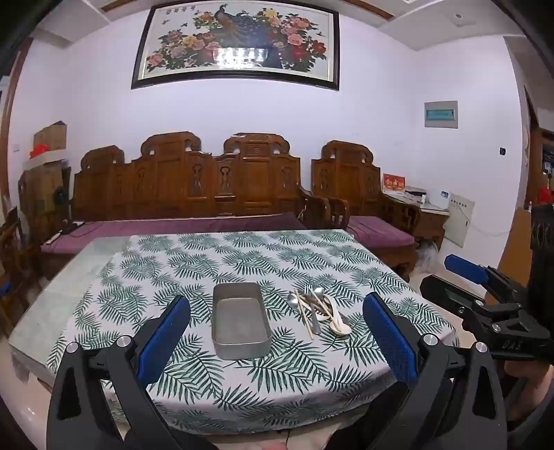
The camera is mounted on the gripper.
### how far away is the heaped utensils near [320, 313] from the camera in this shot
1.7 feet.

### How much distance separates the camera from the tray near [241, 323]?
1.6 feet.

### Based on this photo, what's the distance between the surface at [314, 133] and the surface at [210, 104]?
2.9 feet.

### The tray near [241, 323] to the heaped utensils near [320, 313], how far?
0.7 feet.

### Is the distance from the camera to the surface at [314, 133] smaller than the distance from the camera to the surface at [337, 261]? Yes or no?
No.

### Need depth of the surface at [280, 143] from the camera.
5.3 feet.

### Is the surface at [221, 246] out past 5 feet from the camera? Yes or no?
No.

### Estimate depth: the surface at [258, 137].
5.1 feet.

